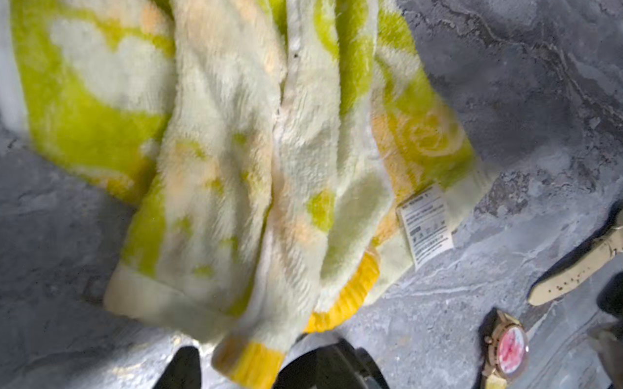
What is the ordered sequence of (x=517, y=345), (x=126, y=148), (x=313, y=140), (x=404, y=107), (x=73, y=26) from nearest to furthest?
1. (x=73, y=26)
2. (x=126, y=148)
3. (x=313, y=140)
4. (x=404, y=107)
5. (x=517, y=345)

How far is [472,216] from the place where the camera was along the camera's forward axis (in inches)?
8.70

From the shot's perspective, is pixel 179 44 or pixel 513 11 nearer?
pixel 179 44

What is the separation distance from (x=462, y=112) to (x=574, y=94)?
12.7 centimetres

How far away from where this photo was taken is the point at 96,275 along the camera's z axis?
0.109m

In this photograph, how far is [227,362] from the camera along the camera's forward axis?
0.362 feet

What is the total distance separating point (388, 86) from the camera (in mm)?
166

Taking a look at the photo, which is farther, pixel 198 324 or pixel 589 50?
pixel 589 50

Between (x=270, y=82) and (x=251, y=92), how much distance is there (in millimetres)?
11

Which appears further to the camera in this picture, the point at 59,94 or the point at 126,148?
the point at 126,148

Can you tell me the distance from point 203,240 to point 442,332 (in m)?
0.158

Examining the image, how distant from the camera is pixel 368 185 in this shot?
15.9 cm

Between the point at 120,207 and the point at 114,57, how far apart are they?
50 millimetres

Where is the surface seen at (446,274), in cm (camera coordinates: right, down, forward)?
(7.6, 4.3, 20.8)

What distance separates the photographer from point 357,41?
141mm

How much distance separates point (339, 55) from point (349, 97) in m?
0.018

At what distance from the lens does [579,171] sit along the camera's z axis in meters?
0.283

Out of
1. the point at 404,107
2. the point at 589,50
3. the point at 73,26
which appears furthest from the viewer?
the point at 589,50

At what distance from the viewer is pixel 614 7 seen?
312 millimetres

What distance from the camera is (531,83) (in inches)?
9.84

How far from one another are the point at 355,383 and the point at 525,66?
0.807 ft

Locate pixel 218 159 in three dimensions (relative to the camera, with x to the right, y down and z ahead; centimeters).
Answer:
(-3.3, -1.2, 11.2)

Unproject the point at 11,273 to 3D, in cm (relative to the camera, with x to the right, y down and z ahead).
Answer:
(-9.9, 2.5, 9.6)
